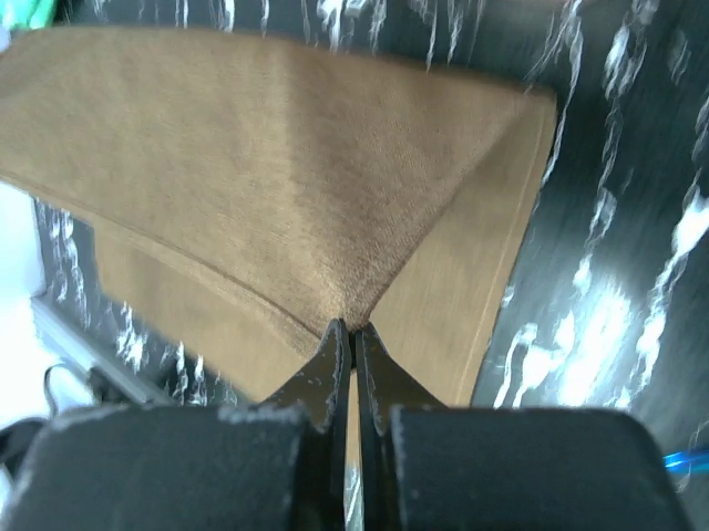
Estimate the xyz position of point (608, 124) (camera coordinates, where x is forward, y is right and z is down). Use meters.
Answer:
(0.200, 0.117, -0.068)

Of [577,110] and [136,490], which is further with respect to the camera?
[577,110]

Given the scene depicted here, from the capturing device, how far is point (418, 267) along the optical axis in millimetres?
276

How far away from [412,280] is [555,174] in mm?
106

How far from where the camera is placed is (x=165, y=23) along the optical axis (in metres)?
0.356

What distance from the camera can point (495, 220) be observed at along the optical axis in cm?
24.1

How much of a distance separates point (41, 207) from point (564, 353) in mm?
669

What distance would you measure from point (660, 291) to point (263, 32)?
0.958 ft

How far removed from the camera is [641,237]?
0.204 meters

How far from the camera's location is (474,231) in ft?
0.817

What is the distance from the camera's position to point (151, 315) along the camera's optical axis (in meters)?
0.492

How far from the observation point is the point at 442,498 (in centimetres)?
2.9

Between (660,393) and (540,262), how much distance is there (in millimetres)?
87

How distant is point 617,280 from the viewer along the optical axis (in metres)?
0.214

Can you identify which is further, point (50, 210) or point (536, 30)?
point (50, 210)

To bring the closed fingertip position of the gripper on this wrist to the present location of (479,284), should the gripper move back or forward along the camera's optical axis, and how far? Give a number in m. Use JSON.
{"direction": "forward", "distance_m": 0.107}

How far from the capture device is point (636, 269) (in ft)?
0.684

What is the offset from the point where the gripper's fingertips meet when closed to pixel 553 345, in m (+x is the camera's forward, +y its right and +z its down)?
(0.092, 0.110, 0.023)

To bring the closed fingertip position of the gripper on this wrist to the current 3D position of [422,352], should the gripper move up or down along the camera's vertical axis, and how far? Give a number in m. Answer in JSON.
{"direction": "down", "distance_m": 0.036}

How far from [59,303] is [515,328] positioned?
2.202 ft

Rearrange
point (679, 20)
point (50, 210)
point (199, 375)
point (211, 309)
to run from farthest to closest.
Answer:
point (50, 210) → point (199, 375) → point (211, 309) → point (679, 20)

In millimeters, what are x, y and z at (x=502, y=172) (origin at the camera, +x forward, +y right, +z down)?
(231, 77, -53)

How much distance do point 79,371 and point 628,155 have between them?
75.8 cm

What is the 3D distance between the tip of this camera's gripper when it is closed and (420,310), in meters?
0.141

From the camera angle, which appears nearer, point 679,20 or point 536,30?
point 679,20

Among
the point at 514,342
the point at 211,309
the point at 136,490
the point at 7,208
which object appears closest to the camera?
the point at 136,490

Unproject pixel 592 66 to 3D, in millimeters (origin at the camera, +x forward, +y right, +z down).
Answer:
(198, 108, -94)
